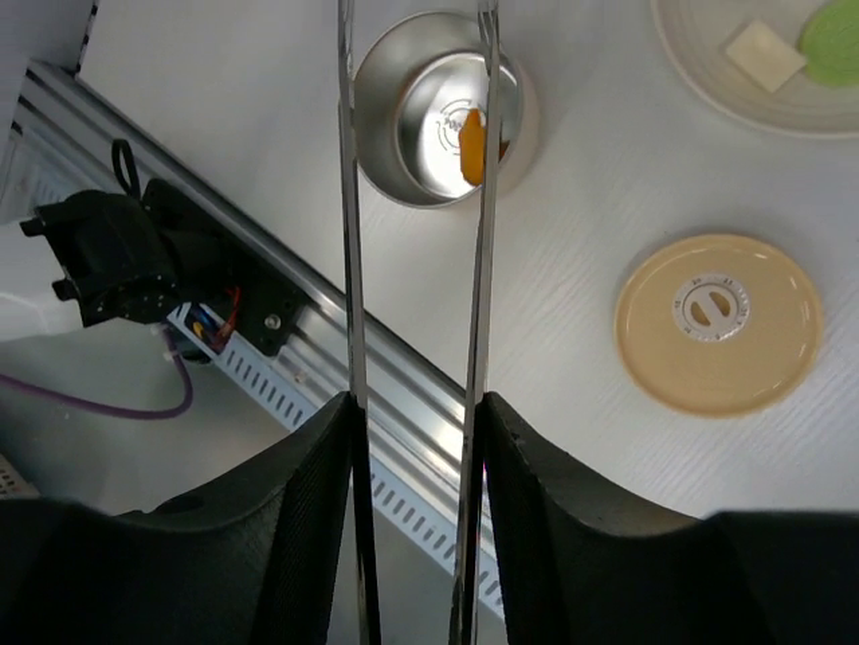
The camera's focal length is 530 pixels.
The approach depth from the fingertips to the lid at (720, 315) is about 0.129 m.
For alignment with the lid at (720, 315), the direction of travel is right.
